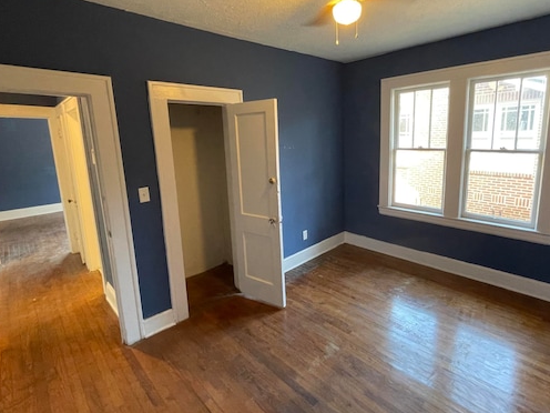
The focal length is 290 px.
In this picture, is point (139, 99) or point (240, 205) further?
point (240, 205)

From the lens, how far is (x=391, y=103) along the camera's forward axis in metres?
3.42

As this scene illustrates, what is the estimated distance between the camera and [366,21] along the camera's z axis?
234 centimetres

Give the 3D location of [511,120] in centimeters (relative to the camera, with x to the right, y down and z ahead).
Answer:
(234, -85, 259)

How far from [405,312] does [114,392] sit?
2330mm

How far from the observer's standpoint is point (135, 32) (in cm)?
223

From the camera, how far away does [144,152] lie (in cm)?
241

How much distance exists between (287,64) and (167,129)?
159 cm

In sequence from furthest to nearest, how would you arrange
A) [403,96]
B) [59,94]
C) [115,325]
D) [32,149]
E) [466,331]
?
1. [32,149]
2. [403,96]
3. [115,325]
4. [466,331]
5. [59,94]

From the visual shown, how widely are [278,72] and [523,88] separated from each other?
8.00 ft

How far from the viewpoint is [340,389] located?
1.98 meters

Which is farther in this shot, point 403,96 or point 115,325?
point 403,96

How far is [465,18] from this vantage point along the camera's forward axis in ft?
7.38

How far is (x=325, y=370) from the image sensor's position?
2.15 m

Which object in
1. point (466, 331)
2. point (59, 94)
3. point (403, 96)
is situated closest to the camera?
point (59, 94)

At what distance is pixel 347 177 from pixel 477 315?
229 cm

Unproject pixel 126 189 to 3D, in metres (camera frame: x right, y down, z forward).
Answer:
(-1.12, -0.15, 2.38)

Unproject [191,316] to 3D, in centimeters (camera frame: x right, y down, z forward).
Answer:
(-75, 101, 291)

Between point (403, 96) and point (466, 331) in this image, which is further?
point (403, 96)

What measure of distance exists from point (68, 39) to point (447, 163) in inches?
139

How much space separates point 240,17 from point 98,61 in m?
1.09

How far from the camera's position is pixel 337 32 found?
250cm

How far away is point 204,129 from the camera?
12.0 feet
